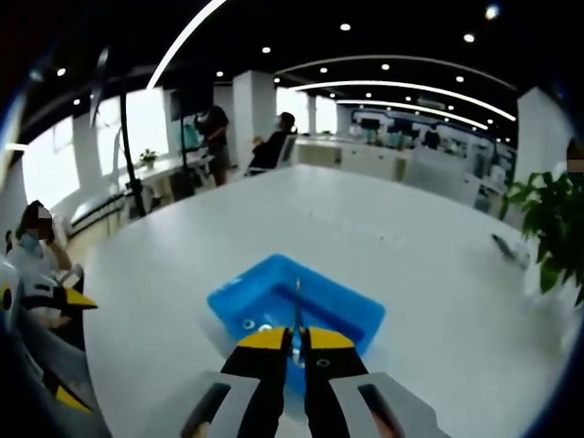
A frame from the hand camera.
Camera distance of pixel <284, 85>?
4.05 m
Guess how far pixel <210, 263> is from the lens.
0.34 m
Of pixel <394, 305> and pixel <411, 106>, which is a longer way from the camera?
Pixel <411, 106>
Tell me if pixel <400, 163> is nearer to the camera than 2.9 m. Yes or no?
Yes
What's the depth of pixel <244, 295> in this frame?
0.24 m
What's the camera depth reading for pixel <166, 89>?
2.51 m
